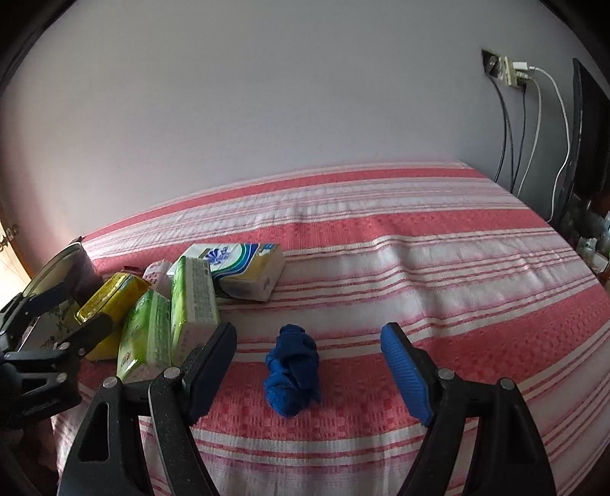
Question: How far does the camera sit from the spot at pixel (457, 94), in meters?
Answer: 0.33 m.

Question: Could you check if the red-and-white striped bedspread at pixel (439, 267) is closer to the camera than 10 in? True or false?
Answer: True.

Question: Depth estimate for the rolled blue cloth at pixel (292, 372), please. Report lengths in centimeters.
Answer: 11 cm.

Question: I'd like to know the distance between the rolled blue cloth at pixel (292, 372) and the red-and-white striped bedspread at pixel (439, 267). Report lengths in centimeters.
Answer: 15 cm.

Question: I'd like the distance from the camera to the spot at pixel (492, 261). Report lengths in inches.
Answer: 7 in.

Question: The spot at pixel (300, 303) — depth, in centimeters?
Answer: 18 cm.

